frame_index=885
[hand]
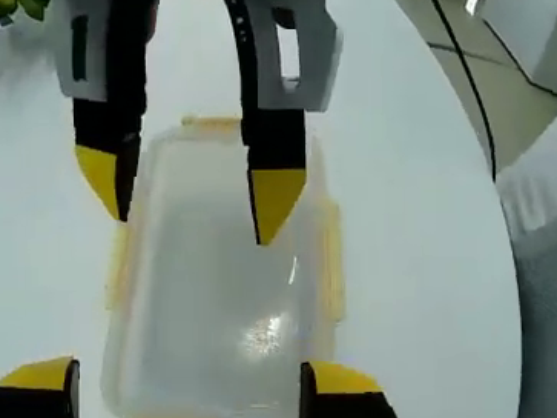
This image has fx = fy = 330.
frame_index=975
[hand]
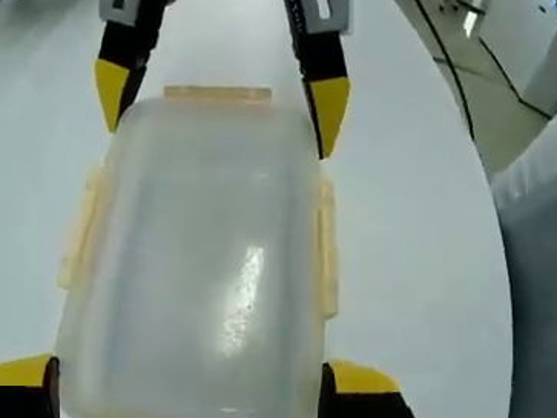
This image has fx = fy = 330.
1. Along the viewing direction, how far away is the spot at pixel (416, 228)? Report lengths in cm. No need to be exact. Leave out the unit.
23
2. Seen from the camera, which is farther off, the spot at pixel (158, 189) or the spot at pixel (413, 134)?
spot at pixel (413, 134)
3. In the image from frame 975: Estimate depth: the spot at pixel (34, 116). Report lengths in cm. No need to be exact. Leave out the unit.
24
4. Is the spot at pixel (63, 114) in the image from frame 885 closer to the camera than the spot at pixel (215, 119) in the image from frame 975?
No.
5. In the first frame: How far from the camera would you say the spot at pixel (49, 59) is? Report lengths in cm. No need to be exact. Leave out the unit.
35
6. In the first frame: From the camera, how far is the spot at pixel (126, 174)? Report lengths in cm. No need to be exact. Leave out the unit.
13
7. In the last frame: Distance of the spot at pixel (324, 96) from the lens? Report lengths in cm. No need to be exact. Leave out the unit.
15
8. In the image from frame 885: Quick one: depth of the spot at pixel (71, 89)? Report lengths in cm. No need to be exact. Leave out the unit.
10
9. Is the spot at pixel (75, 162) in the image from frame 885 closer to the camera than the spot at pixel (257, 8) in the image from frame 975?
Yes.
